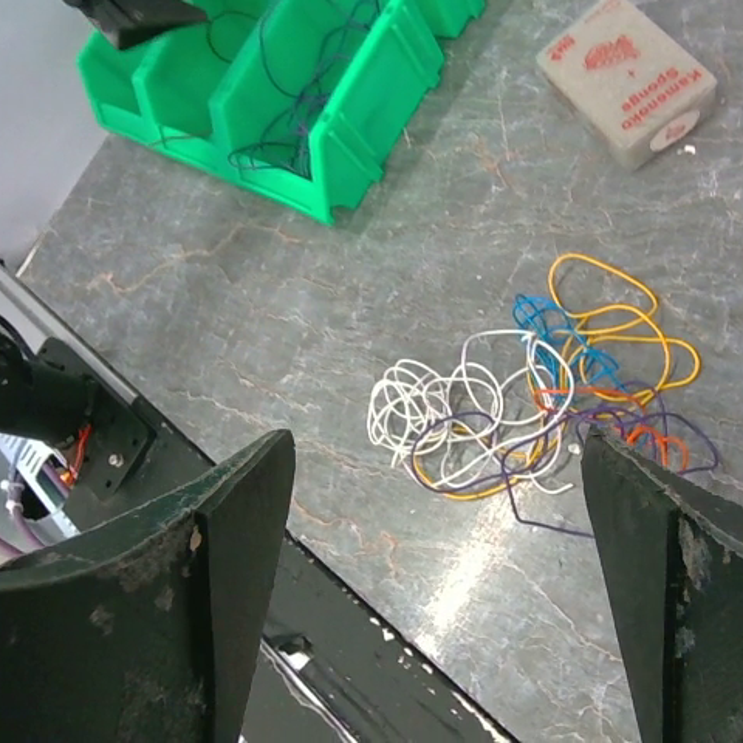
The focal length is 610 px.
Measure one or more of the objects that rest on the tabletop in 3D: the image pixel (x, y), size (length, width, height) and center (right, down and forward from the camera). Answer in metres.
white cord: [465, 418], [0.145, 0.101, 0.020], [0.057, 0.022, 0.375] m

